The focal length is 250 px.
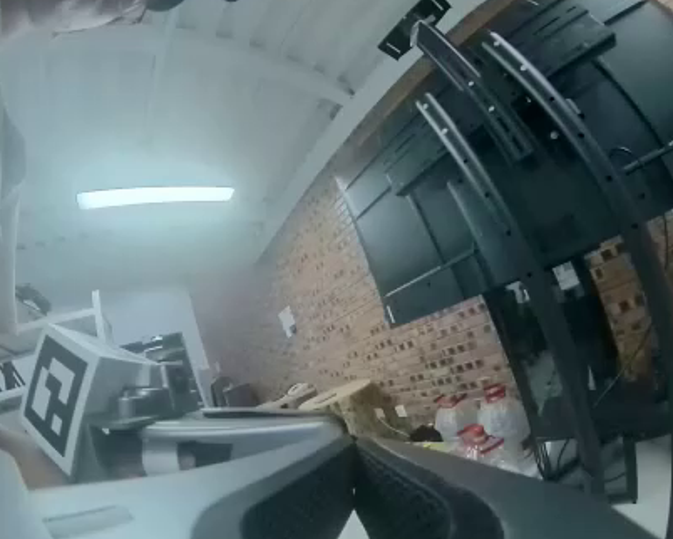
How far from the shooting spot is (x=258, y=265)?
10.054 ft

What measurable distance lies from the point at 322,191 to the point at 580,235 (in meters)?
1.935

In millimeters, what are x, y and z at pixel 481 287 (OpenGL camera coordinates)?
(367, -35, -588)

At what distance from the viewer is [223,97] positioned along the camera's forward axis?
5.292 feet

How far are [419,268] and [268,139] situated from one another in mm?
1944

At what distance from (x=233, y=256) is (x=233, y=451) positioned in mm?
3565

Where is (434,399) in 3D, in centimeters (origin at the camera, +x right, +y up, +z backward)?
(64.7, -84.4, -145.3)

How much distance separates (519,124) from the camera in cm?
43.6

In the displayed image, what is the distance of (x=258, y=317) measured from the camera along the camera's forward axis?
10.400 feet

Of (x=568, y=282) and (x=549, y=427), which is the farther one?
(x=568, y=282)

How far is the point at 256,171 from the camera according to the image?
2.389 metres

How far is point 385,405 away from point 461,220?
5.348 feet

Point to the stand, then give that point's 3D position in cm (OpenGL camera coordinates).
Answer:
[544,298], at (39.0, -4.1, -38.8)

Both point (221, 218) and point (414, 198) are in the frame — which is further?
point (221, 218)

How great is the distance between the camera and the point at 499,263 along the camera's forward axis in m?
0.541

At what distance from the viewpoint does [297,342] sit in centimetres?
258.5

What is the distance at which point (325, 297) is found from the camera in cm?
219.4

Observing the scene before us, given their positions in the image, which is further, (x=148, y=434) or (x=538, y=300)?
(x=538, y=300)
